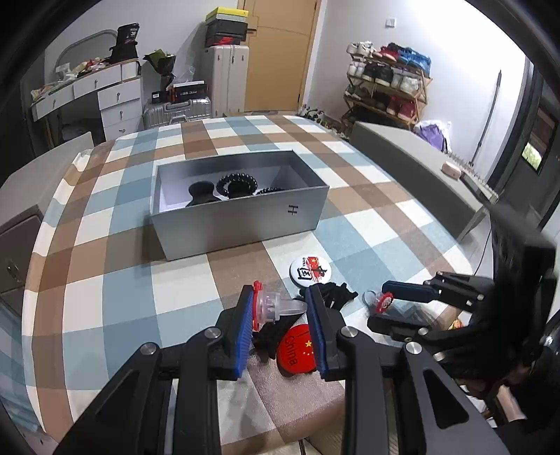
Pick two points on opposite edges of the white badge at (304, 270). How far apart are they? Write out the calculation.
Physical span ≈ 4.2 cm
Edges: (290, 274), (329, 265)
Span in pixels = √((329 - 290)² + (274 - 265)²) = 40 px
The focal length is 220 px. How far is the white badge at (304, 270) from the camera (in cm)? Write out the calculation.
Depth = focal length × physical span / span in pixels = 220 × 4.2 / 40 = 23.1 cm
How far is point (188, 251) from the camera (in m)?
0.208
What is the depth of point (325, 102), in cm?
198.8
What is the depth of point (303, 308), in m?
0.122
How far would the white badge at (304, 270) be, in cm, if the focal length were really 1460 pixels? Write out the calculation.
Depth = focal length × physical span / span in pixels = 1460 × 4.2 / 40 = 153.3 cm
